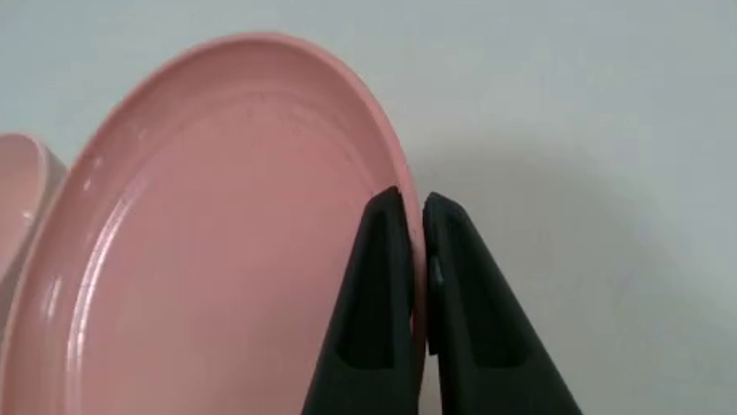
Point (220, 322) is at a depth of 16 cm.
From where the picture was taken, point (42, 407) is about 17 cm away.
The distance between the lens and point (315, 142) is 15 cm.
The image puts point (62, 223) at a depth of 18 cm.
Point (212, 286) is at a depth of 16 cm.
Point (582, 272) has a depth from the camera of 19 cm.
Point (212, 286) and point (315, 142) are 5 cm apart.
